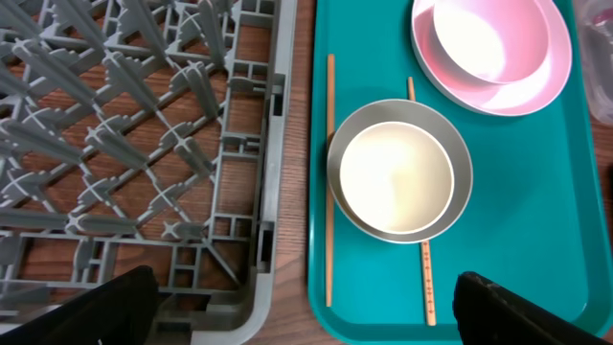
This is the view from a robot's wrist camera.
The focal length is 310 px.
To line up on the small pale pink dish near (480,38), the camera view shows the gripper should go up.
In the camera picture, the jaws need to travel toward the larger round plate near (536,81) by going up.
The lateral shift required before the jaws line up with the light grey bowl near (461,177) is 0.126 m to the right.
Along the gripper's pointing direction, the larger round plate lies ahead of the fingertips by 0.280 m.
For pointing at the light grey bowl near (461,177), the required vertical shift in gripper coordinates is down.
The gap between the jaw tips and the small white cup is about 0.138 m.
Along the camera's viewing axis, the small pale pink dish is 0.346 m out.
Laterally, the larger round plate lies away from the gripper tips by 0.253 m to the right.
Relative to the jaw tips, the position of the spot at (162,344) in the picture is lower.
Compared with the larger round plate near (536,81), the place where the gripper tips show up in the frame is lower.
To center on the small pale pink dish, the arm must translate right.
